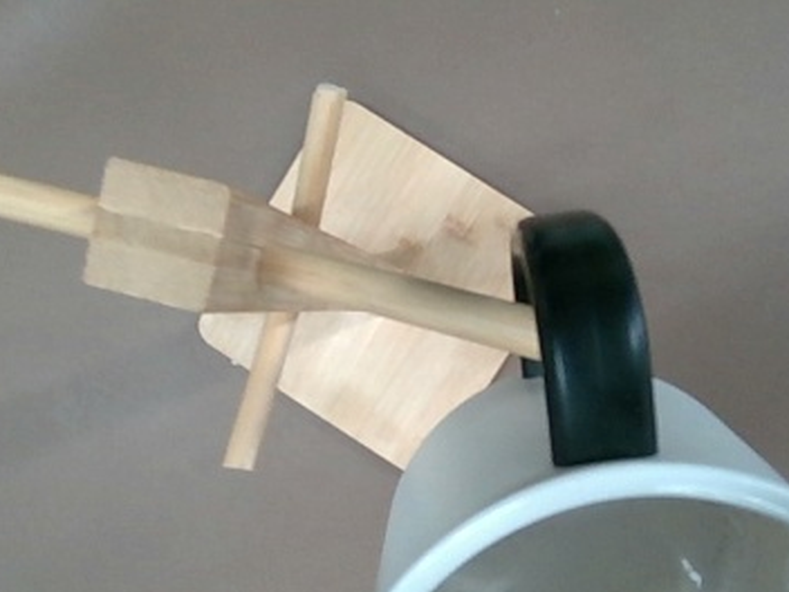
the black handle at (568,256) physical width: 15 mm
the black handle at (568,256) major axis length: 39 mm
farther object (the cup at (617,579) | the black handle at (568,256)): the cup
